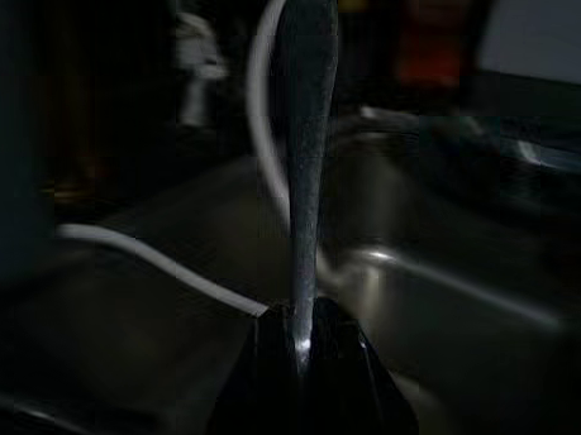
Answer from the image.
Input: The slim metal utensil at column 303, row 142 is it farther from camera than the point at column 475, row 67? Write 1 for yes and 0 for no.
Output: 0
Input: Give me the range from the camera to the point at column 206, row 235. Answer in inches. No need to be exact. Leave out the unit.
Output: 18
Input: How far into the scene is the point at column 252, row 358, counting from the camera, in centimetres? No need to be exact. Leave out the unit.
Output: 9
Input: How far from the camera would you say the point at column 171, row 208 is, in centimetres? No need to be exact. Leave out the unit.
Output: 43
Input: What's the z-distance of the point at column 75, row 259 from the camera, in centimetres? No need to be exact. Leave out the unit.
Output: 35
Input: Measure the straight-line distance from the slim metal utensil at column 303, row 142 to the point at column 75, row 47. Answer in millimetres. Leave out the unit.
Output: 323
